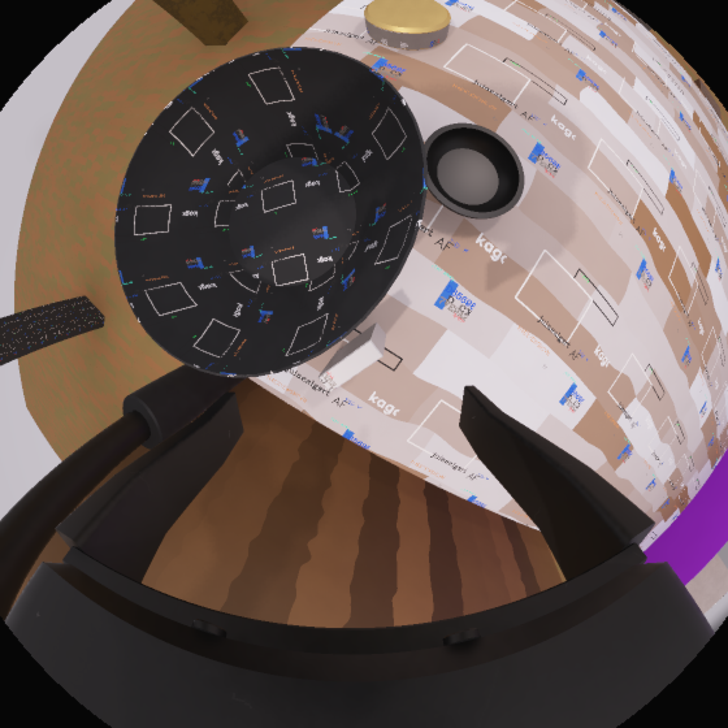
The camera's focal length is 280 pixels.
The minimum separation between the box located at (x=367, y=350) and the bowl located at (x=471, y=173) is 11.1 cm.
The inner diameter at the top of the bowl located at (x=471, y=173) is 7.7 cm.
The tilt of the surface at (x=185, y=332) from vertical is 17°.
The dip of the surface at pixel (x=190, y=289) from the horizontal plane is 64°.
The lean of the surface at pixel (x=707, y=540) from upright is 0°.
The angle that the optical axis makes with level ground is 71°.
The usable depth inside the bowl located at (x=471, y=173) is 2.0 cm.
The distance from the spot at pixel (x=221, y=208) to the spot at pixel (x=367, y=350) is 18.9 cm.
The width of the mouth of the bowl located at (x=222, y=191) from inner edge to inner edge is 21.1 cm.
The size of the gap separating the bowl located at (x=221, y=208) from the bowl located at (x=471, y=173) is 3.7 cm.
